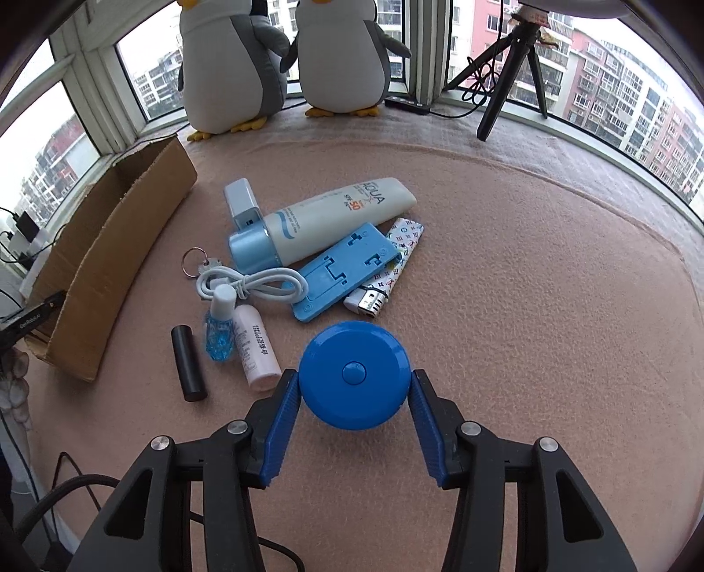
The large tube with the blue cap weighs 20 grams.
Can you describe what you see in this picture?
My gripper is holding a round blue object above a cloth-covered surface with a tube, small bottles, a white cable and other small items, while a cardboard box, two penguin plush toys and a tripod stand near the windows.
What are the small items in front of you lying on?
A pinkish-brown cloth by the windows
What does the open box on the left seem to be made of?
Brown cardboard
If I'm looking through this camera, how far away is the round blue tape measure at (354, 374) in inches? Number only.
4.3
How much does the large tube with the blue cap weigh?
The large tube with the blue cap weighs 20 grams.
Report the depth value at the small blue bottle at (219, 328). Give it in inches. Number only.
5.6
